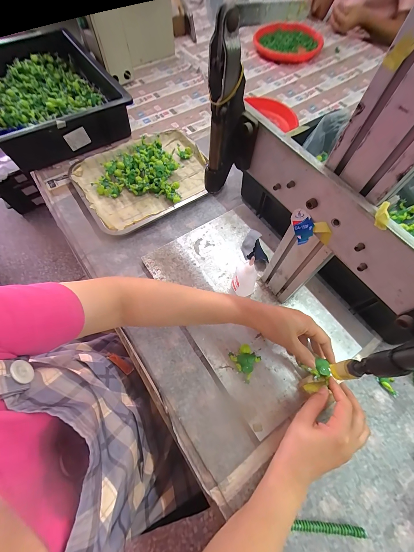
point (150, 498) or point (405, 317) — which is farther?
point (150, 498)

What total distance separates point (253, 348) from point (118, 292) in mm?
220

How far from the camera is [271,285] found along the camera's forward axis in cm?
40.5

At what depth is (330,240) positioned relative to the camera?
236 mm

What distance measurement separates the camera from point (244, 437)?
0.321 meters

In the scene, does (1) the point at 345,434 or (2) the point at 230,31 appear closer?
(2) the point at 230,31

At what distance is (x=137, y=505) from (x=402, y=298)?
0.456 meters

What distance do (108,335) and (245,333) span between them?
32.5 cm

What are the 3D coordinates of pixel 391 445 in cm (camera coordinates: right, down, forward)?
(26.0, 23.8, 32.7)

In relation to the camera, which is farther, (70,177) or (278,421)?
(70,177)

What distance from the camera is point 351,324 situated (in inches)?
15.41

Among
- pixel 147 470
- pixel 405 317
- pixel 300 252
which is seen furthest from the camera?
pixel 147 470

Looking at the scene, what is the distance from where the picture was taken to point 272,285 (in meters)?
0.401

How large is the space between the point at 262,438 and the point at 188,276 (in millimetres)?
267

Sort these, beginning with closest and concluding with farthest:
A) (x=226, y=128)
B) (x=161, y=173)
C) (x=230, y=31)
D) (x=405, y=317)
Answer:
(x=230, y=31) → (x=405, y=317) → (x=226, y=128) → (x=161, y=173)

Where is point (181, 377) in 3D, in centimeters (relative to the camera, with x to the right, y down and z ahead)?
(-4.0, 15.7, 35.9)

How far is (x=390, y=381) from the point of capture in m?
0.360

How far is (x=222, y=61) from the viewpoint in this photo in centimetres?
19.4

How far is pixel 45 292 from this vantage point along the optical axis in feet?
0.805

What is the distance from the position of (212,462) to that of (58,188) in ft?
2.046

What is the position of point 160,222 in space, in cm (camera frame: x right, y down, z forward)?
(-9.7, -11.2, 48.8)

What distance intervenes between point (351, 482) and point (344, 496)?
2.1 centimetres

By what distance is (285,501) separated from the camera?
25.6cm
